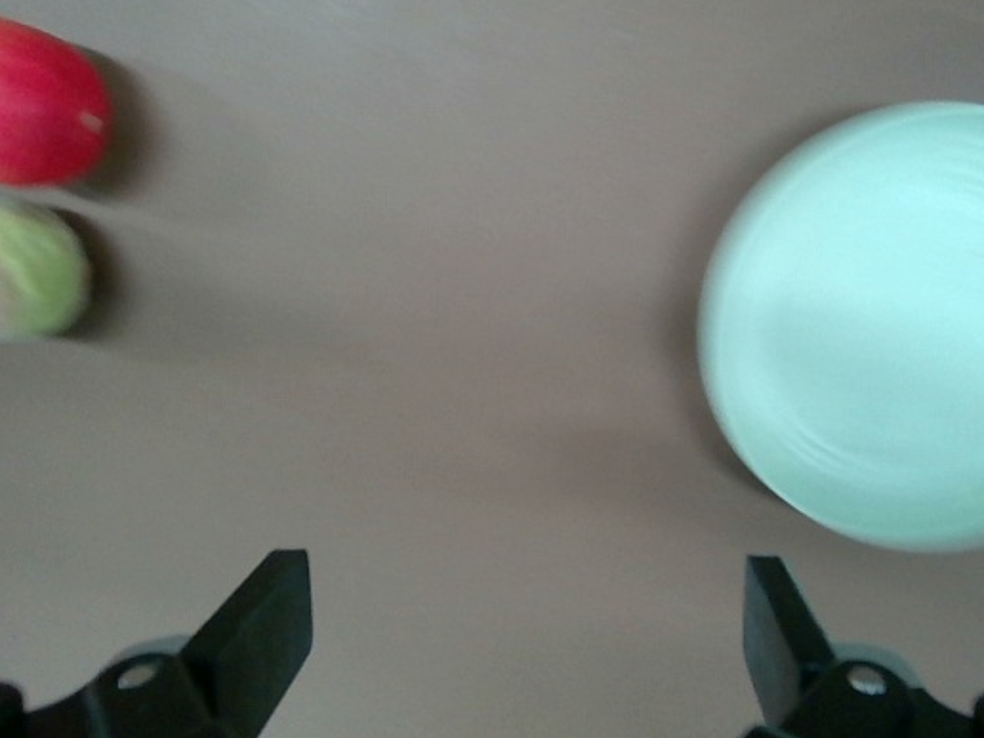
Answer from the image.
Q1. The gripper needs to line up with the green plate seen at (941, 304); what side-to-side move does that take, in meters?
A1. Something like 0.200 m right.

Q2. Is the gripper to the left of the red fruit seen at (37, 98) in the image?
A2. No.

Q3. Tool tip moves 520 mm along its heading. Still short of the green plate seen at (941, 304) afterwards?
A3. No.

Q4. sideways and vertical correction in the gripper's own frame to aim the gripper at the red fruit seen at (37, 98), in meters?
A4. Move the gripper 0.234 m left and 0.132 m up.

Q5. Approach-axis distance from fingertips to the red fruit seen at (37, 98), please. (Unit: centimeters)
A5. Approx. 18.6 cm.

